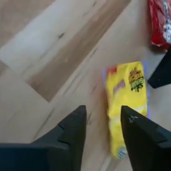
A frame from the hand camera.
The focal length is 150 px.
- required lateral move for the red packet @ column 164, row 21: Right
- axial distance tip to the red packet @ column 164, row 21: 10 centimeters
